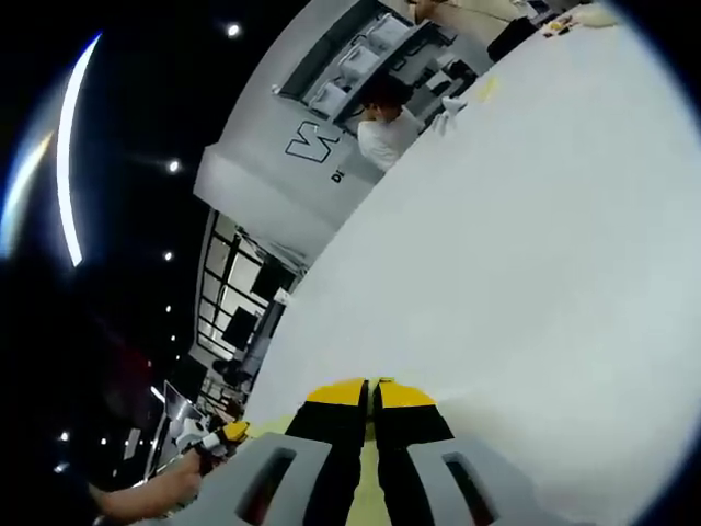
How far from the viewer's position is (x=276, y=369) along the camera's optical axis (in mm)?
609

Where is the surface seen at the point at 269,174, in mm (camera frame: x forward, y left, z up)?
(2367, 1089, 1161)

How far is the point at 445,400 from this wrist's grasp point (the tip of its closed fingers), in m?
0.053

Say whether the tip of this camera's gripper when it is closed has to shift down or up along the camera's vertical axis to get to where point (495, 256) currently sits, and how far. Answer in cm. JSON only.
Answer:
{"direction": "up", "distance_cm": 6.9}

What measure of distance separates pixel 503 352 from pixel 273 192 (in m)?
2.645

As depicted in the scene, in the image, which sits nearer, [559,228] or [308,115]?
[559,228]

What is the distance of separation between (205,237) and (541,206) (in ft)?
15.019

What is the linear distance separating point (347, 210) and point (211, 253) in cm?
295.2

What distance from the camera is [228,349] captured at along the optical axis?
5.405 metres

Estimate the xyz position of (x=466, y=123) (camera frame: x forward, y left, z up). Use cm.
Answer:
(38.6, -22.0, 32.6)

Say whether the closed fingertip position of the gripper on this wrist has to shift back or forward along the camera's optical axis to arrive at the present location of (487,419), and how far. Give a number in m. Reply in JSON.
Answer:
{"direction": "back", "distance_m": 0.029}

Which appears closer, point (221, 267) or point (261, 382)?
point (261, 382)

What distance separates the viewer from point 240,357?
3075 millimetres

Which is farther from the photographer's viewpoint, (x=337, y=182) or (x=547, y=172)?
(x=337, y=182)

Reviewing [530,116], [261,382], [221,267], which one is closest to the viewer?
[530,116]

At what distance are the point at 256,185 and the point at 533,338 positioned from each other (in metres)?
2.743

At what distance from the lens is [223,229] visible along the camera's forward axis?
3.438 m

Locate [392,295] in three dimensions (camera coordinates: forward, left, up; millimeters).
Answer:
(282, -36, -26)

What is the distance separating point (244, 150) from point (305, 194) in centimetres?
96.7

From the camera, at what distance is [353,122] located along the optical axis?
202.8 cm

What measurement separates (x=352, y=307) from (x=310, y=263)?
250.6cm

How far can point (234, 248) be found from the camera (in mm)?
3651

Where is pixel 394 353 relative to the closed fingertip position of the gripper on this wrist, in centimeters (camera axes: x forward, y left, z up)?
(8.4, -1.9, -2.0)

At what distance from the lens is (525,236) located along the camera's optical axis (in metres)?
0.145

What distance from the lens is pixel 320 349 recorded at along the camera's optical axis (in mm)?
391

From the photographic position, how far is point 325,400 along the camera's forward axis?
0.281 feet

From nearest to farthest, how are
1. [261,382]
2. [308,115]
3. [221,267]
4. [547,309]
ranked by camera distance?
[547,309] → [261,382] → [308,115] → [221,267]
